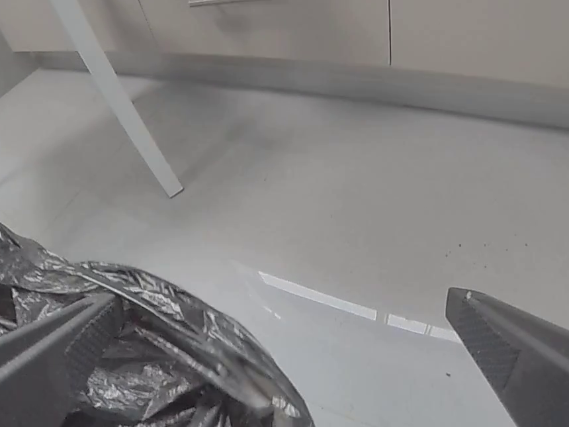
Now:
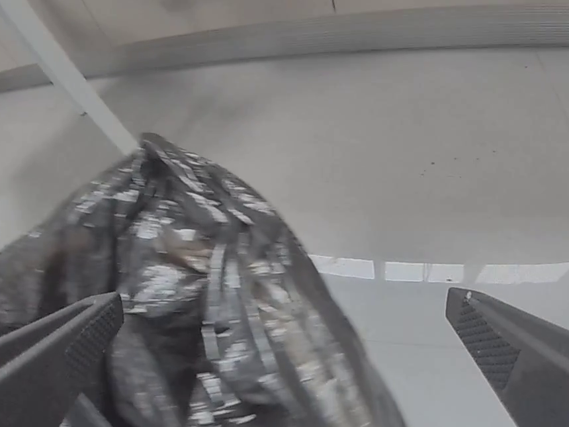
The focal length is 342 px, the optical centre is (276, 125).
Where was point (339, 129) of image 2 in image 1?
[371, 186]
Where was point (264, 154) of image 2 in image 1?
[291, 196]
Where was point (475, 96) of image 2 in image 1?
[518, 178]
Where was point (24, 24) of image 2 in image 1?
[74, 25]
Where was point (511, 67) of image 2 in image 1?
[561, 153]
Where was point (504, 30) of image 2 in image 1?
[561, 112]
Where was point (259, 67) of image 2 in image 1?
[302, 102]
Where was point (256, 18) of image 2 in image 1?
[309, 55]
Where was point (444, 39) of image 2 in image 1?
[497, 109]
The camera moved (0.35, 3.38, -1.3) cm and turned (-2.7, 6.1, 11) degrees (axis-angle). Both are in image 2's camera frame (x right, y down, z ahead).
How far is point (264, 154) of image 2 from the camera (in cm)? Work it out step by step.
In image 1: (291, 196)
Lens distortion: small
Without the rotation = (291, 196) rotated by (2.7, -6.1, -11) degrees = (266, 179)
Parallax in y = 179 - 154 = 25 px
Pixels from centre = 179 - 125 = 54 px
Depth = (focal length * move down - pixels from centre * move ahead) / parallax = (342 * 3.38 - 54 * (-1.3)) / 25 = (1155.96 - (-70.2)) / 25 = 1226.16 / 25 = 49.0 cm
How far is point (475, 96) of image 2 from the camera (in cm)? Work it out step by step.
In image 1: (518, 178)
Lens distortion: too large to triangulate
Depth: about 45.5 cm
